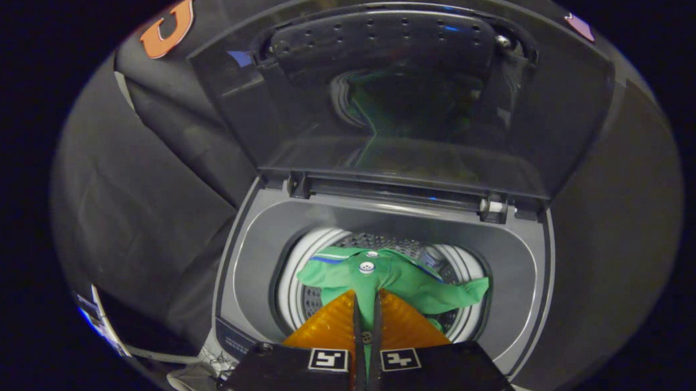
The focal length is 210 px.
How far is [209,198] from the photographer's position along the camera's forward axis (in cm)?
87.5

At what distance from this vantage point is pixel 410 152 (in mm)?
191

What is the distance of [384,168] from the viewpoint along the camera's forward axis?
0.713 ft

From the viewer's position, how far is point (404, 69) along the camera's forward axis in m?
0.121

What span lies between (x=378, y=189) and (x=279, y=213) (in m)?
0.128

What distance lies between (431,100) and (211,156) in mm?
889

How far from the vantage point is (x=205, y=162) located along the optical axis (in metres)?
0.754

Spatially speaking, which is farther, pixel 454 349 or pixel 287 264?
pixel 287 264

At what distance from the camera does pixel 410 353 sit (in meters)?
0.056

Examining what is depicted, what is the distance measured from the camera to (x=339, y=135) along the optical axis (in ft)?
0.649

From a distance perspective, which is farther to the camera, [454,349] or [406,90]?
[406,90]

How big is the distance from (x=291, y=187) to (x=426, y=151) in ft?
0.524

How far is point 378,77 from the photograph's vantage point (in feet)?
0.435

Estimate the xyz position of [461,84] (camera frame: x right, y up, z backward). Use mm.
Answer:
(77, 92, -116)

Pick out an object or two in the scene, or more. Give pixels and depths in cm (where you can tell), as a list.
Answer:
- soft green garment [397, 276]
- glossy dark lid [404, 96]: 14.2 cm
- top-loading washing machine [510, 263]

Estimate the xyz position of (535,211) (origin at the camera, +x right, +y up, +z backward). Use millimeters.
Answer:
(197, -17, -162)

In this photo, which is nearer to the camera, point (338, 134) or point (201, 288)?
point (338, 134)

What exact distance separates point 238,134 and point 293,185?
0.340 feet
